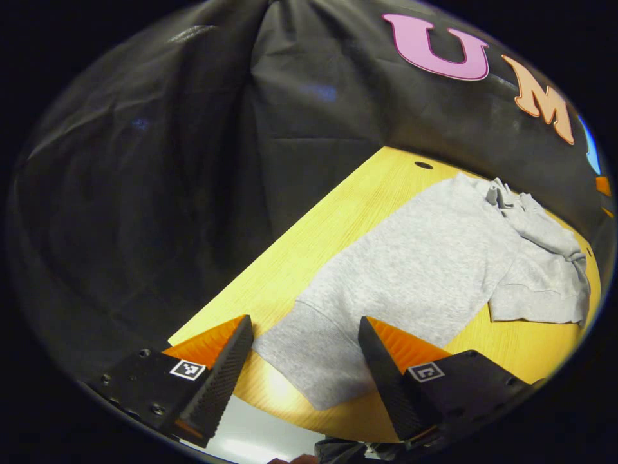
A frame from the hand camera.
From the camera's point of view, is the light grey sweatshirt at 429,270 or the yellow wooden table at 346,212 farther away?
The yellow wooden table is further.
From the camera's point of view, is the surface at 322,379 or the surface at 206,119 farther away?
The surface at 206,119 is further.
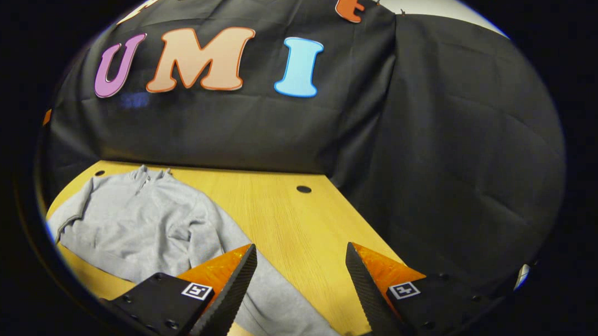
From the camera's point of view, is the surface at 191,141 or the wooden table at 291,217 farther away?
The surface at 191,141 is further.
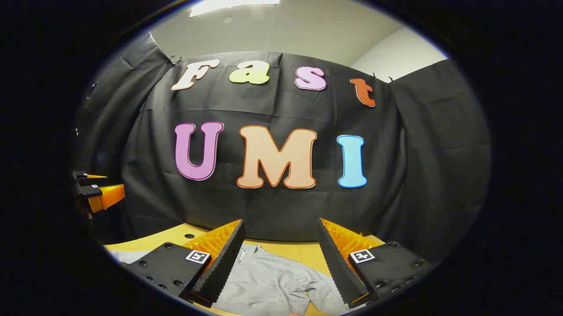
From the camera's point of view, is the surface at 369,232 or the yellow table at 303,251 farther away?
The surface at 369,232 is further.
